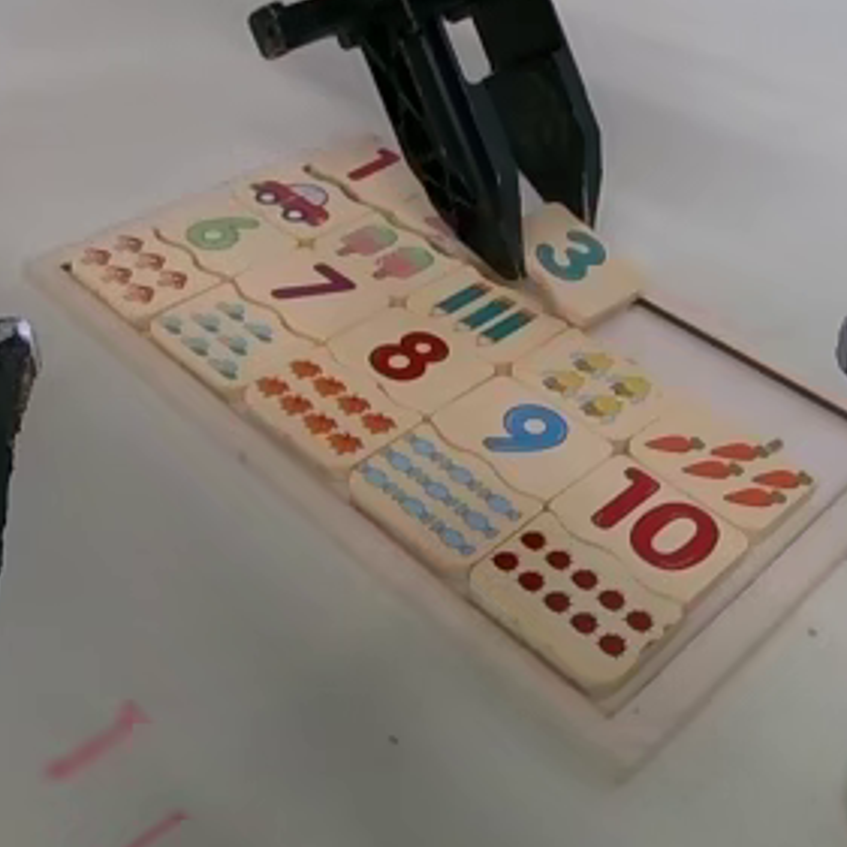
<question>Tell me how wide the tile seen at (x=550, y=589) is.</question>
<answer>3.5 cm.</answer>
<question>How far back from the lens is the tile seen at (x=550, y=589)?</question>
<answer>23.7 cm.</answer>
